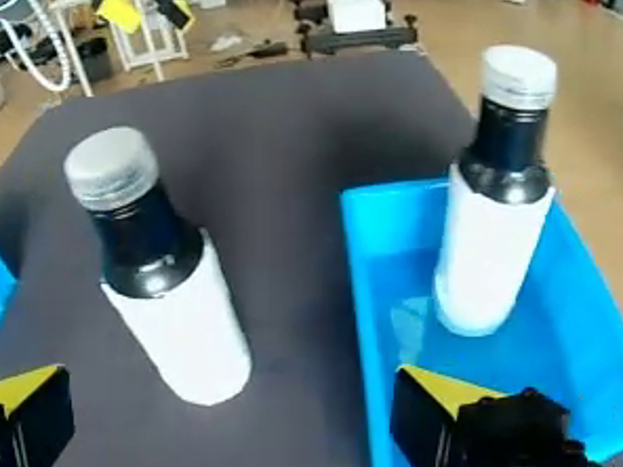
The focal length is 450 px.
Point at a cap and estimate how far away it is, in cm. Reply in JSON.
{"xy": [110, 167], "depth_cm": 18.3}
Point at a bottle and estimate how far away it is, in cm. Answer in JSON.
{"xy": [165, 289], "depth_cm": 21.7}
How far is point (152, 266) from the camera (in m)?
0.21
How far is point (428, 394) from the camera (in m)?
0.09
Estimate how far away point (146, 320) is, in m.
0.23
